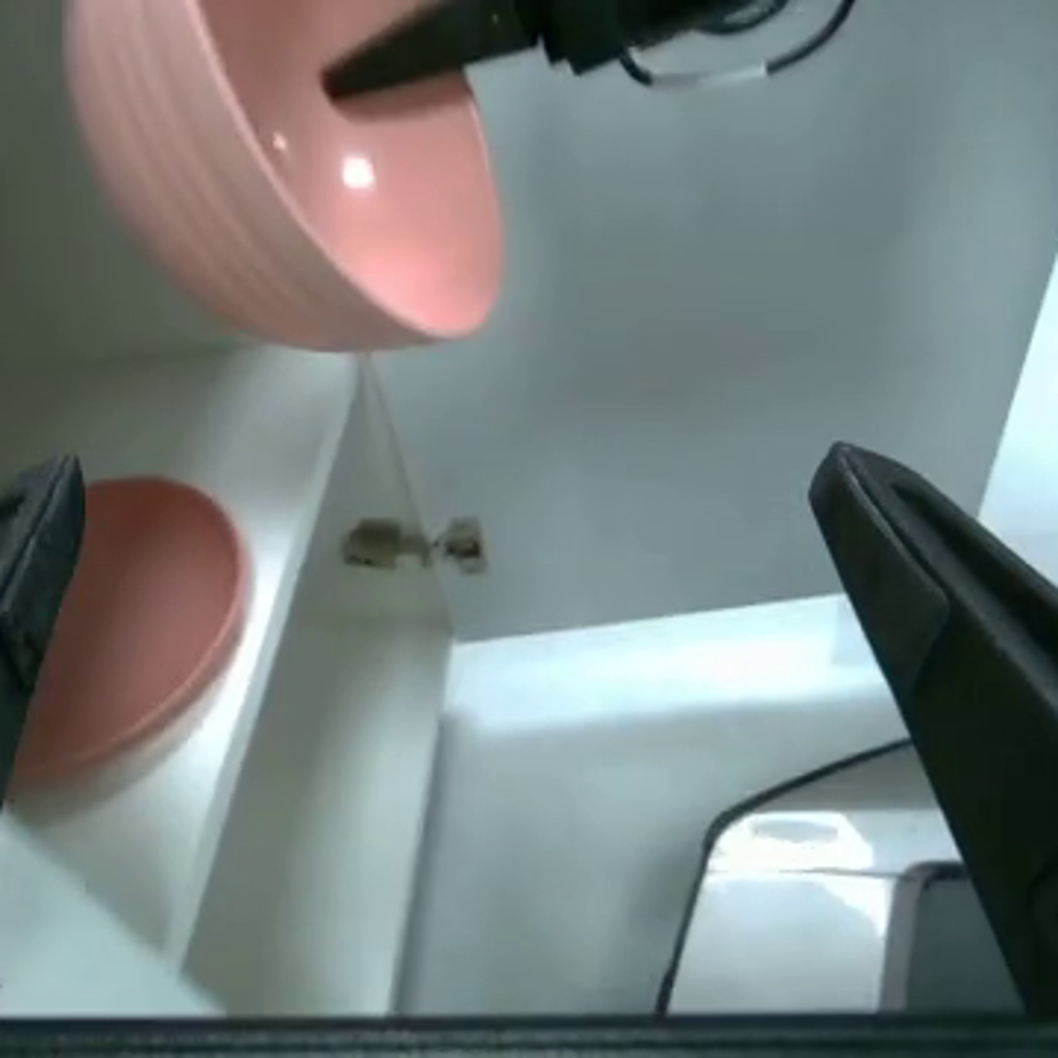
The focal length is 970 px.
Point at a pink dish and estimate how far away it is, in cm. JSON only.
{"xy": [145, 633], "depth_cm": 45.3}
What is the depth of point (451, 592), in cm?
72.1
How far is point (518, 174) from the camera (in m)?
0.510
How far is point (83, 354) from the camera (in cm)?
61.2
